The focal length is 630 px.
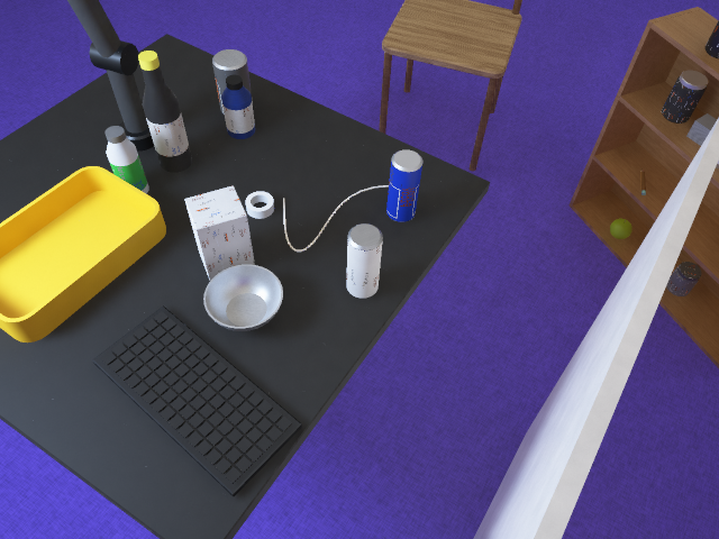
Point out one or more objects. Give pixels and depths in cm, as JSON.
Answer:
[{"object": "bottle", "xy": [125, 158], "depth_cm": 108.0}, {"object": "can", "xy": [403, 185], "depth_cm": 106.3}, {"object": "bin", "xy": [56, 253], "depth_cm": 107.1}, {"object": "bowl", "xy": [243, 298], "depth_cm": 102.6}]

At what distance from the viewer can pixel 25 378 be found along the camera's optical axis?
0.93 metres

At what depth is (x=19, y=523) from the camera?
163.1 centimetres

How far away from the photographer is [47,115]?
4.214 ft

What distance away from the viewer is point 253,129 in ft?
4.15

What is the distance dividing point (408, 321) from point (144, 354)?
118.9cm

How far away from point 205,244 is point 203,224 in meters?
0.04

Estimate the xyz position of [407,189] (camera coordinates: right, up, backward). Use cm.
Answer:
(8.2, 13.7, -107.0)

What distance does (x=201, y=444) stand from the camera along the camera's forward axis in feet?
2.83

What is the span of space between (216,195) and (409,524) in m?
1.09

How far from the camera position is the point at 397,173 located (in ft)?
3.44

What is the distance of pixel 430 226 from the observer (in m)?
1.14

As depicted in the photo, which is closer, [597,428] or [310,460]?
[597,428]

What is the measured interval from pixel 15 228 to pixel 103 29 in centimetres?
35.5

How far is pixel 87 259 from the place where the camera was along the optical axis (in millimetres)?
1065

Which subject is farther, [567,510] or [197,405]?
[197,405]

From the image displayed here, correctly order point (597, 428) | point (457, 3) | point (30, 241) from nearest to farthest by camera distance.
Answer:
point (597, 428) < point (30, 241) < point (457, 3)

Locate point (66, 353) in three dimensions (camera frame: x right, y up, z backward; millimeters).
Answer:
(-439, -126, -962)
